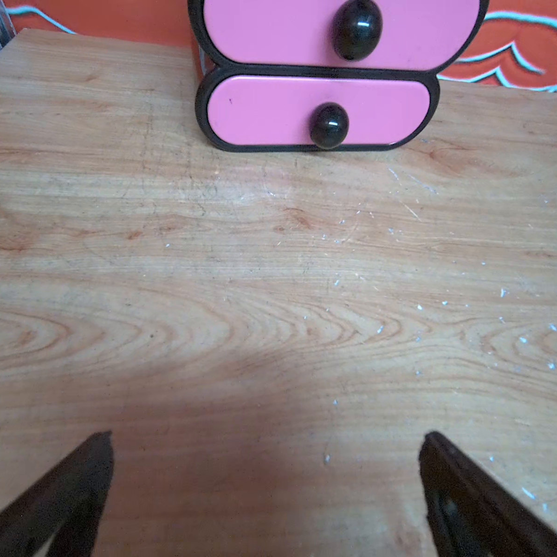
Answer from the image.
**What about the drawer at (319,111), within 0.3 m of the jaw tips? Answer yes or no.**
Yes.

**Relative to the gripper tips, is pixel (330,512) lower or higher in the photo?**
Lower.

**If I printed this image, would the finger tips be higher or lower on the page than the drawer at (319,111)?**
Lower.

